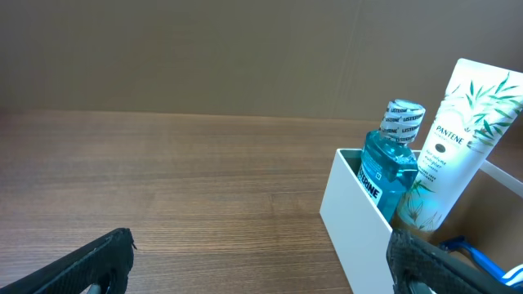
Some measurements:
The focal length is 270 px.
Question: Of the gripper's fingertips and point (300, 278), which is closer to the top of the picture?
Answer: The gripper's fingertips.

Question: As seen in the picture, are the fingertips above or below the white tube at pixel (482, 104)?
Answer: Below.

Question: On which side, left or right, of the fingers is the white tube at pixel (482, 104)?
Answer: Right.

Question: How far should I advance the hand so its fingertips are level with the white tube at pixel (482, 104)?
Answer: 165 millimeters.

